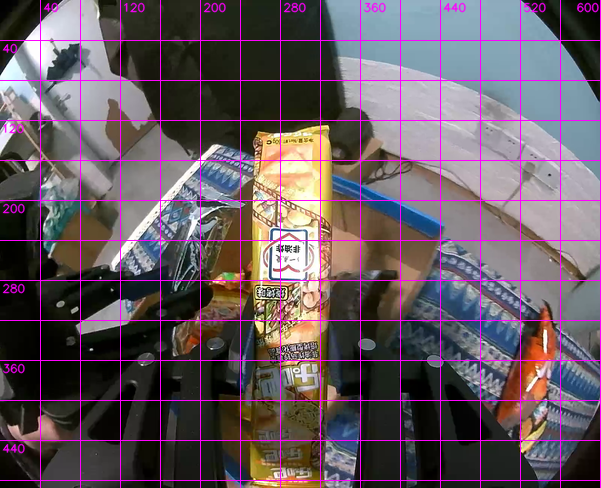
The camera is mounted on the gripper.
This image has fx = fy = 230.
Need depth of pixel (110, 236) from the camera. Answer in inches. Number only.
44.7
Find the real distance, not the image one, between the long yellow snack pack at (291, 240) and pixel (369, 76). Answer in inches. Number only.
31.5
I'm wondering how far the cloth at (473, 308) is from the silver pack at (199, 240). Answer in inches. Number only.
12.6
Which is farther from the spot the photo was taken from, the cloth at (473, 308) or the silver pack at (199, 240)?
cloth
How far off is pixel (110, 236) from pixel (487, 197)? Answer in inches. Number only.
76.4
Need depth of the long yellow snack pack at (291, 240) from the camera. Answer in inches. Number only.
4.1
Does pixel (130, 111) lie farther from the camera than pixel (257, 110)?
yes
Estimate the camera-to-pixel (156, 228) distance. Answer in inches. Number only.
17.8
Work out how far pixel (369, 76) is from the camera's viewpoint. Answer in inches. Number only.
23.9
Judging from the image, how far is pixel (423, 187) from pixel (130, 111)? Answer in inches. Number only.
97.3
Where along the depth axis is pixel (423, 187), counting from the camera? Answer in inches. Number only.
30.0
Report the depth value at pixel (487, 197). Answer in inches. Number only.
24.2
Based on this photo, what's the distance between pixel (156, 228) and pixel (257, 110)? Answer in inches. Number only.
15.7
